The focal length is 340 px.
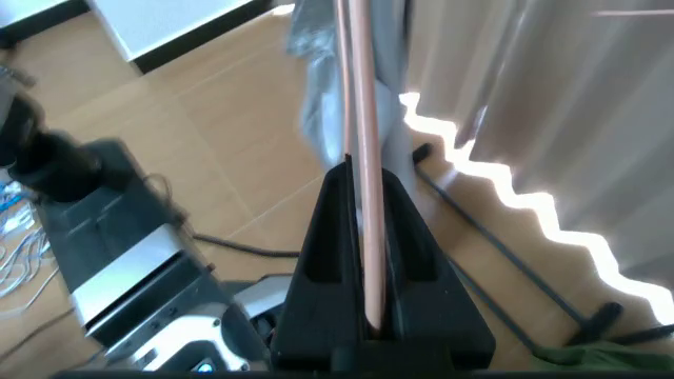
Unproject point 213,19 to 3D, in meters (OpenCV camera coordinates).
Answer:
(-0.583, -0.811, 1.603)

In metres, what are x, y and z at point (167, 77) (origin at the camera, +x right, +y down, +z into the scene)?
(-0.773, -0.523, 1.557)

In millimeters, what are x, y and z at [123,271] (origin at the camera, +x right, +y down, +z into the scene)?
(-257, 96, 411)

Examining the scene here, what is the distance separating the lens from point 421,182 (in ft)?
3.781

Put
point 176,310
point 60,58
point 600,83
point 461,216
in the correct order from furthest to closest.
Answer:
1. point 60,58
2. point 461,216
3. point 600,83
4. point 176,310

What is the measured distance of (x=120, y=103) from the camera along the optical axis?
60.00 inches

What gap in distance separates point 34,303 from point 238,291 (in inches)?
32.67

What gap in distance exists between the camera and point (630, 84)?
637 millimetres

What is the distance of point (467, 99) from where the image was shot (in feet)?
3.272

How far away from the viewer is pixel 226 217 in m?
1.197

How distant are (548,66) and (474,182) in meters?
0.458

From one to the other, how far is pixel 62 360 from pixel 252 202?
73.3 cm

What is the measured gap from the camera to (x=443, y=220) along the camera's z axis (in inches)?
42.58

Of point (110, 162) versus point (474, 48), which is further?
point (474, 48)

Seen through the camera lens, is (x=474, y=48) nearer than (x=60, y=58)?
Yes

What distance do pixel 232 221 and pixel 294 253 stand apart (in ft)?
0.844

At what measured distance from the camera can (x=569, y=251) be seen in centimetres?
98.9

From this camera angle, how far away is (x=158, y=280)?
407 mm

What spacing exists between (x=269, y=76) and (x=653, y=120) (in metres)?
1.252

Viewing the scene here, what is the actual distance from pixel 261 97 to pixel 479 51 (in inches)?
34.49

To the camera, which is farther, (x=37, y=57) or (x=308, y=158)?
(x=37, y=57)

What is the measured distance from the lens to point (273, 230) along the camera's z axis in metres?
1.151

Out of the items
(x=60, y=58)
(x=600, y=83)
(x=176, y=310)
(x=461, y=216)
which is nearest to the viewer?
(x=176, y=310)
